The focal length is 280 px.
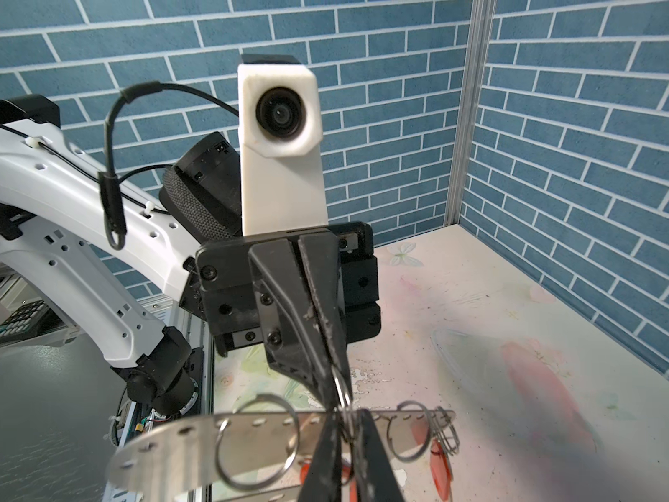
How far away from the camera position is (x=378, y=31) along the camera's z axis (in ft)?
1.945

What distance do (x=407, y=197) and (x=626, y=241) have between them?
1.541ft

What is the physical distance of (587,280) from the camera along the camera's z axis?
1.782ft

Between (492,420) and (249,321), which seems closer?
(249,321)

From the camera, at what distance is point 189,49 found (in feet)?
1.694

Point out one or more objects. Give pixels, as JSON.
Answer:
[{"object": "keyring", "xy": [222, 451]}]

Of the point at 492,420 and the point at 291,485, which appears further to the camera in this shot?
the point at 492,420

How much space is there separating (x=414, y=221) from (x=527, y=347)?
45.7cm

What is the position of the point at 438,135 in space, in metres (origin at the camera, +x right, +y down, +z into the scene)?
(0.278, -0.285, 0.751)

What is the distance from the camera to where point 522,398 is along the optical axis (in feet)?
1.414

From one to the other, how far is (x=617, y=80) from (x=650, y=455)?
51.8 cm

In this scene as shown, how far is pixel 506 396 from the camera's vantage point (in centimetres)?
43.7

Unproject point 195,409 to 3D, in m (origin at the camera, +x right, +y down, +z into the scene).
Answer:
(-0.232, 0.248, 0.471)

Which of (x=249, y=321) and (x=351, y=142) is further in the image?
(x=351, y=142)

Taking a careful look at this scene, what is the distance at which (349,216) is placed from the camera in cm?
78.4

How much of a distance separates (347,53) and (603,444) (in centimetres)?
75.5

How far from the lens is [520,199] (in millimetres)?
653

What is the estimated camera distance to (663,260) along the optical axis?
42.4 centimetres
